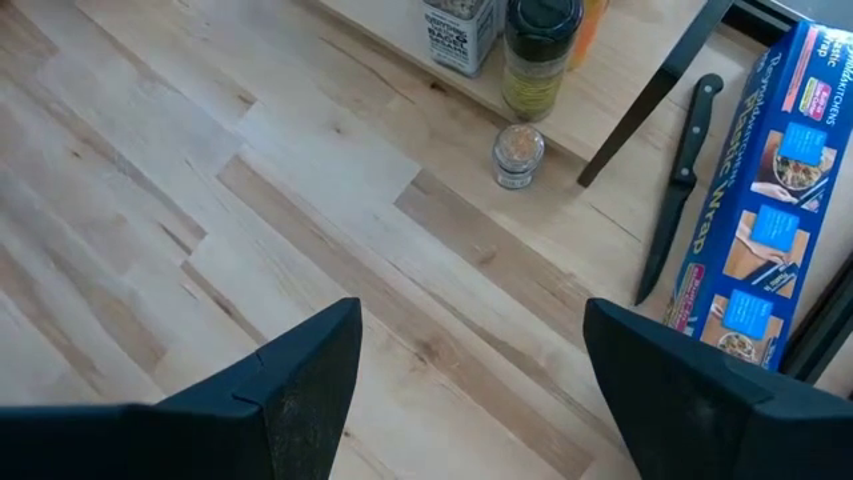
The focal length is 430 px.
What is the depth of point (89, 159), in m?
0.440
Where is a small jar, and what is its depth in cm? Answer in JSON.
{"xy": [520, 142], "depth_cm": 33.2}
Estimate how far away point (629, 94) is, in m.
0.342
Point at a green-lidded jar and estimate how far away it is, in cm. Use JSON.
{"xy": [543, 20], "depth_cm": 24.7}
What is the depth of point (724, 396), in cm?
6.2
